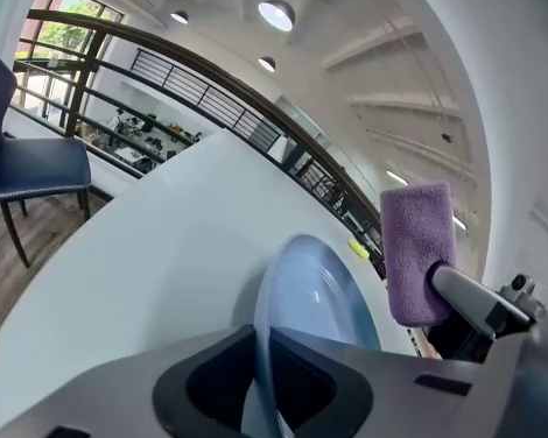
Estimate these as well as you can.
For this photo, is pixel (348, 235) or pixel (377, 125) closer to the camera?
pixel (348, 235)

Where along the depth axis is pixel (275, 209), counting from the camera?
44.9 cm

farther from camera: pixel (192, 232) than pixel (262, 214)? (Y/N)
N

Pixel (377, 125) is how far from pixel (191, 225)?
706.7 cm

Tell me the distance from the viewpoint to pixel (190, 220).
20.5 cm

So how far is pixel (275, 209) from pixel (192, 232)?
27.6 cm

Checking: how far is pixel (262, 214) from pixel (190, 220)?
18.2 cm

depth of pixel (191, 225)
20.1 cm

